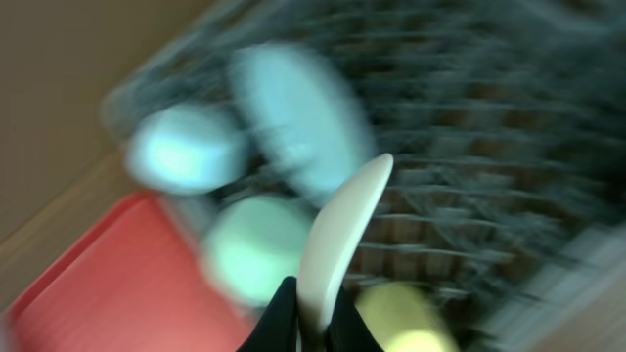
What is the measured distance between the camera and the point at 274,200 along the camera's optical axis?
35.8cm

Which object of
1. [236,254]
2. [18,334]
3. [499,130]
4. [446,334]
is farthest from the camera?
[18,334]

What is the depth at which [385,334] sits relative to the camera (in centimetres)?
28.1

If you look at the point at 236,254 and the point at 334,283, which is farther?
the point at 236,254

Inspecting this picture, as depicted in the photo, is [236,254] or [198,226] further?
[198,226]

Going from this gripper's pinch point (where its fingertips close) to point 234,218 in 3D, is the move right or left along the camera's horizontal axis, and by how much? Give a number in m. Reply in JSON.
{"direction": "left", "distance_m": 0.074}

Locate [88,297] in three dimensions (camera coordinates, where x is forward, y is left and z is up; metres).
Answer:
(0.445, 0.314, -0.174)

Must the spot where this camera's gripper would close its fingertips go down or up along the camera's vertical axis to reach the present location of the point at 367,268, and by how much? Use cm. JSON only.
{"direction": "down", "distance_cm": 7.9}

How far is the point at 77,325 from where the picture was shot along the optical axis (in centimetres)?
43.8

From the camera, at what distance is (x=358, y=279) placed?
1.267 feet

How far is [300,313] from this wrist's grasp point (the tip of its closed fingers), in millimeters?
17

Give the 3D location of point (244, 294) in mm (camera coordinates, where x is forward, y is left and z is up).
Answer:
(296, 62, -112)

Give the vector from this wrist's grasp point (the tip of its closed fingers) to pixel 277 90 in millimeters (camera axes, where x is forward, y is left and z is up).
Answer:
(247, 35, 126)

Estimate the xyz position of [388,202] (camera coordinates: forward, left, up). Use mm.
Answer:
(393, -97, -34)

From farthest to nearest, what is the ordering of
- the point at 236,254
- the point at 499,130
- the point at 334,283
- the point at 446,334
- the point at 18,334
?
the point at 18,334 > the point at 499,130 > the point at 446,334 > the point at 236,254 > the point at 334,283

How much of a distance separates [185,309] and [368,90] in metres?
0.381

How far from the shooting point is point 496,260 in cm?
34.9

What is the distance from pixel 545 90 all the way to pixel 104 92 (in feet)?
1.789

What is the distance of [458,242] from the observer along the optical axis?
36.6 centimetres

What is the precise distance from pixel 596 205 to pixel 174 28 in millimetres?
523

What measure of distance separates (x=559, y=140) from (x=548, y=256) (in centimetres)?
12.8

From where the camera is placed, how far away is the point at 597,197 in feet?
1.049

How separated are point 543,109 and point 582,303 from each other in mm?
216

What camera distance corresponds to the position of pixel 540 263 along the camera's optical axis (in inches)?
12.89

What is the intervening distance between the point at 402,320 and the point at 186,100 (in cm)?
39.0

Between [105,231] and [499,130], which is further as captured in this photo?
[105,231]

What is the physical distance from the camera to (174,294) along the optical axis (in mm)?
424
